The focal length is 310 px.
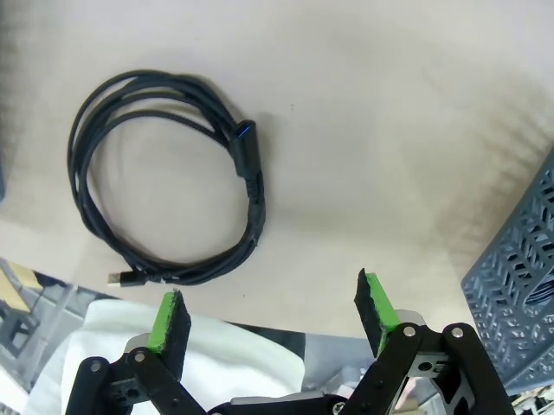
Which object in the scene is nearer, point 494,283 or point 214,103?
point 214,103

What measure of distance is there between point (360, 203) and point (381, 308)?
12.8 cm

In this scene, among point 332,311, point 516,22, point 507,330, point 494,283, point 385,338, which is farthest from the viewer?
point 332,311

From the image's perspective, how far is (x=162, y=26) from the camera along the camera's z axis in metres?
0.157

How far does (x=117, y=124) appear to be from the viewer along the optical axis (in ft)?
0.604

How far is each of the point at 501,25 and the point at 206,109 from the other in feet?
0.690

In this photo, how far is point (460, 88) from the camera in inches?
6.99

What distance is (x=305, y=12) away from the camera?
0.510 feet

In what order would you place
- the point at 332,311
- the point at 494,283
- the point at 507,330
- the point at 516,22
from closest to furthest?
the point at 516,22 → the point at 507,330 → the point at 494,283 → the point at 332,311

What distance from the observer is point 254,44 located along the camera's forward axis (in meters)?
0.167

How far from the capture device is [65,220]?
0.237 meters

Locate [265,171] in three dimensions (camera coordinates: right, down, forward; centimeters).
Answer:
(-0.9, -2.8, 21.5)

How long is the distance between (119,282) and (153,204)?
0.259ft

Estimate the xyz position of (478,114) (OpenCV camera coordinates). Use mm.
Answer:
(144, -71, 187)

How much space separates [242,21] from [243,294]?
22.8 centimetres

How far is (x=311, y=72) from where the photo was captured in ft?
0.580

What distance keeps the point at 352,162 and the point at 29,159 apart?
0.261 meters

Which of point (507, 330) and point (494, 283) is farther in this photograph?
point (494, 283)

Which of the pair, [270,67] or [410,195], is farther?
[410,195]

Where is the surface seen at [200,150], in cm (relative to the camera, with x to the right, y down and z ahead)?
(-5.3, -4.2, 20.5)

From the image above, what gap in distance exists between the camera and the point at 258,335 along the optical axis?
0.321m

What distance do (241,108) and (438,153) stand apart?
0.143 metres

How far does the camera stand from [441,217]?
239mm
